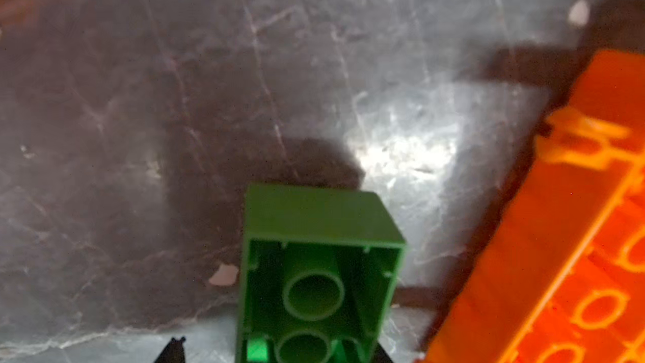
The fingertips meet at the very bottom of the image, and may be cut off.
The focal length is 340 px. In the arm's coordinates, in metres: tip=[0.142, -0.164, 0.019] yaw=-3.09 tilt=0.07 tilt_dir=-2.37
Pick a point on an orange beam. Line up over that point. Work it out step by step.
Orange beam: at (612, 260)
Where the gripper would land: (272, 355)
Error right in the picture ≈ 0.072 m
Error up in the picture ≈ 0.036 m
Picture right, in the arm's axes = (cos(yaw), sin(yaw)) = (cos(-3.09), sin(-3.09)) = (-0.999, -0.052)
Picture up, in the arm's axes = (-sin(yaw), cos(yaw)) = (0.052, -0.999)
Move = error right × picture right + error up × picture up = 0.072 × (-0.999, -0.052) + 0.036 × (0.052, -0.999) = (-0.070, -0.040) m
New position = tip + move = (0.142, -0.164) + (-0.070, -0.040) = (0.072, -0.204) m
Length of the move = √((-0.070)² + (-0.040)²) = 0.081 m
Lined up before the move (within 0.02 m)? 0.081 ≥ 0.02, so no
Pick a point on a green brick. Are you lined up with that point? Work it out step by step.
Green brick: at (308, 314)
Where the gripper would land: (272, 355)
Error right in the picture ≈ 0.008 m
Error up in the picture ≈ 0.027 m
Picture right, in the arm's axes = (cos(yaw), sin(yaw)) = (cos(-3.09), sin(-3.09)) = (-0.999, -0.052)
Picture up, in the arm's axes = (-sin(yaw), cos(yaw)) = (0.052, -0.999)
Move = error right × picture right + error up × picture up = 0.008 × (-0.999, -0.052) + 0.027 × (0.052, -0.999) = (-0.007, -0.027) m
New position = tip + move = (0.142, -0.164) + (-0.007, -0.027) = (0.135, -0.191) m
Length of the move = √((-0.007)² + (-0.027)²) = 0.028 m
Lined up (within 0.02 m)? 0.028 ≥ 0.02, so no
